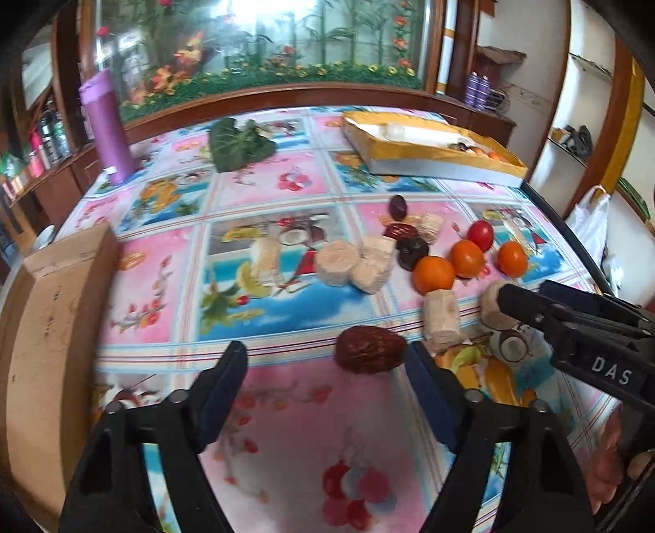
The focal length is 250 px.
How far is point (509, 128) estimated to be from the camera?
1051 millimetres

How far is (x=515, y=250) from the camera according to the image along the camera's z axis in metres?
0.181

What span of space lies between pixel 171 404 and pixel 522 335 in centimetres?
23.4

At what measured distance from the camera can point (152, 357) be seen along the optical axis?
14.2 cm

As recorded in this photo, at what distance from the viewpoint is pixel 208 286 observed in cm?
18.4

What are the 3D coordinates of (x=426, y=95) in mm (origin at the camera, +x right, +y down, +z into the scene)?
(543, -973, 1024)

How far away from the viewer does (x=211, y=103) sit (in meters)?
0.877

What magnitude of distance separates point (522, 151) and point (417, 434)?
1736 millimetres

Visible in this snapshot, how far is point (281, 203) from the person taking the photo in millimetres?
251

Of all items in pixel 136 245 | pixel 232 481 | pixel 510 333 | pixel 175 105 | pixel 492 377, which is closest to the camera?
pixel 232 481

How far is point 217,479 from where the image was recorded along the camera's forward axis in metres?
0.097

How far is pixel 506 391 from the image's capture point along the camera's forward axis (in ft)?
0.427

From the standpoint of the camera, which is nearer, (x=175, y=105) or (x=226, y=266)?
(x=226, y=266)

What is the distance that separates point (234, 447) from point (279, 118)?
0.510 m

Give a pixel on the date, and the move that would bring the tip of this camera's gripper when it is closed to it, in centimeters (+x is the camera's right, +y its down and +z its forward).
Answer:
(371, 349), offset (2.5, 0.6, 0.4)

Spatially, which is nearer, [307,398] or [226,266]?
[307,398]

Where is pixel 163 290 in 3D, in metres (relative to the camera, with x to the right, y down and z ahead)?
(-0.136, 0.012, 0.180)

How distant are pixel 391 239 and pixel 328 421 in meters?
0.135
